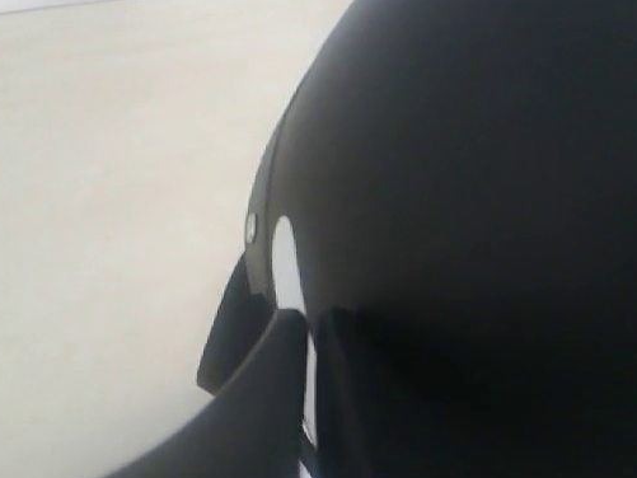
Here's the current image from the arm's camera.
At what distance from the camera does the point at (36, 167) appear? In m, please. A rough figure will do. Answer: around 0.48 meters
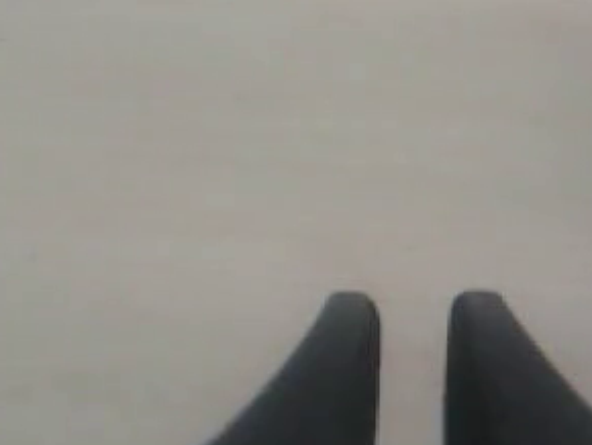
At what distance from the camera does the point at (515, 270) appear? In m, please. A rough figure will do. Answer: around 0.42 meters
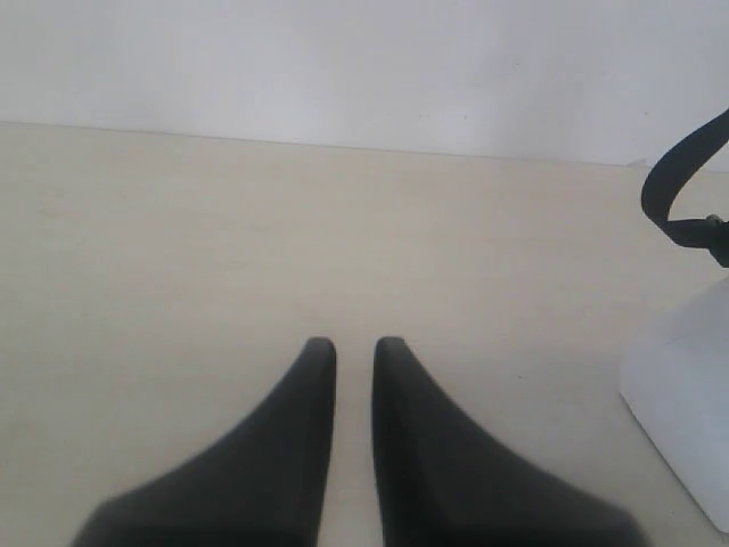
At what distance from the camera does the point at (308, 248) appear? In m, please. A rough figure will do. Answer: around 0.51 meters
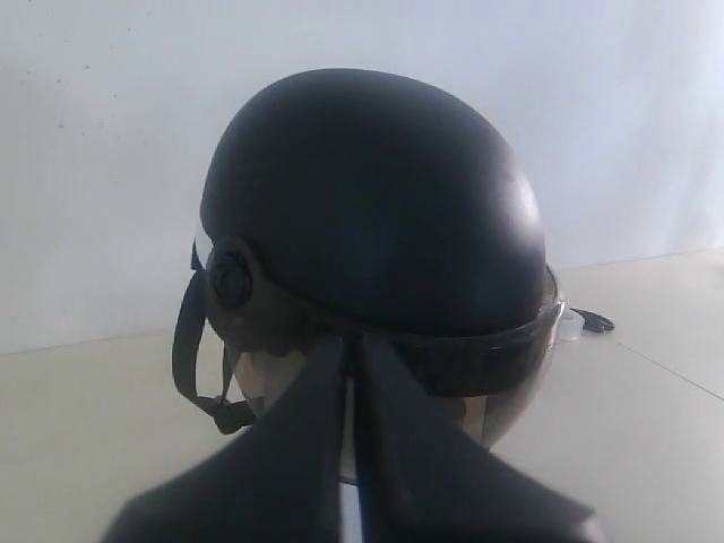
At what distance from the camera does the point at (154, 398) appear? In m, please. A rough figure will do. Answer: around 0.67 meters
